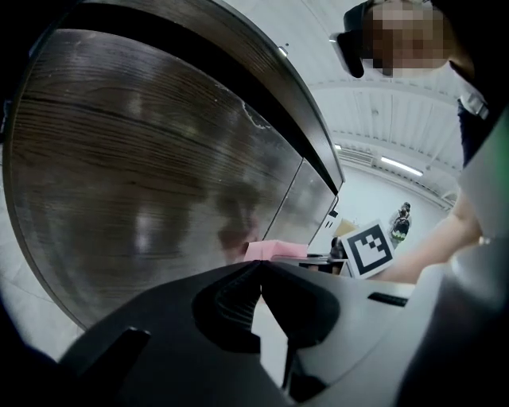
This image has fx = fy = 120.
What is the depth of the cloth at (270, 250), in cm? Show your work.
Real span ~ 11.4 cm
Edge pixels: (245, 251), (307, 249)
Span in pixels = sqrt((307 - 245)**2 + (251 - 249)**2) = 62 px
Distance = focal length * real span / span in pixels = 120 * 11.4 / 62 = 22.1 cm
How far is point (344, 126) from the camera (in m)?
2.52
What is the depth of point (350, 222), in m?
3.06
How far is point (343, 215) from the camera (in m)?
3.65
